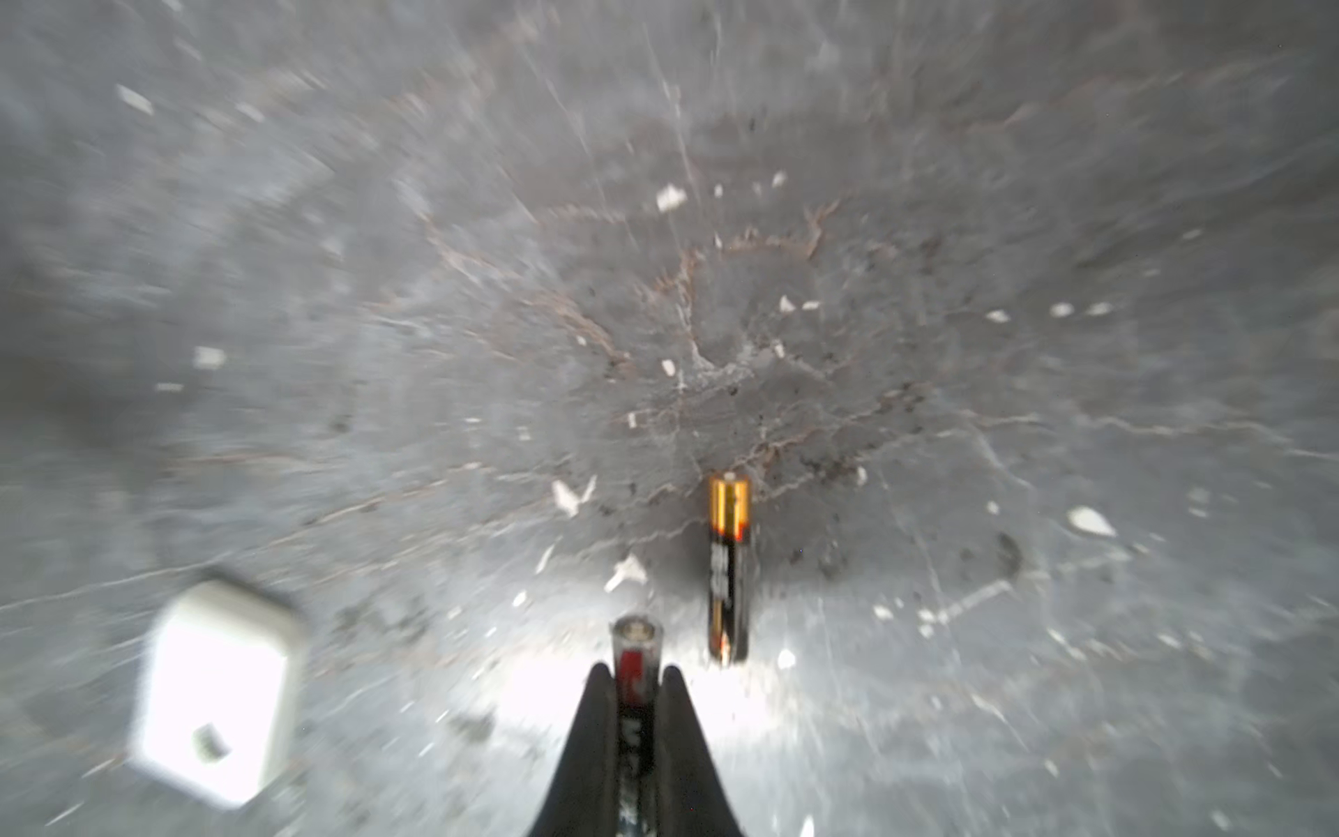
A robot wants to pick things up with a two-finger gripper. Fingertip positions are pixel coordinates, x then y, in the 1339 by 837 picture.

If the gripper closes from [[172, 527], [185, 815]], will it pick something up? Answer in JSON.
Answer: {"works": false, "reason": "slips"}

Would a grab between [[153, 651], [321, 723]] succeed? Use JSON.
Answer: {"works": true}

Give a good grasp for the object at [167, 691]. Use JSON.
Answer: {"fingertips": [[128, 617], [345, 771]]}

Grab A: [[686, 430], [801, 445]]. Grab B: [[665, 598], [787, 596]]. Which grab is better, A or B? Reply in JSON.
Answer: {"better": "B", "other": "slips"}

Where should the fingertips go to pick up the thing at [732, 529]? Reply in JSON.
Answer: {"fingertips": [[668, 558], [791, 568]]}

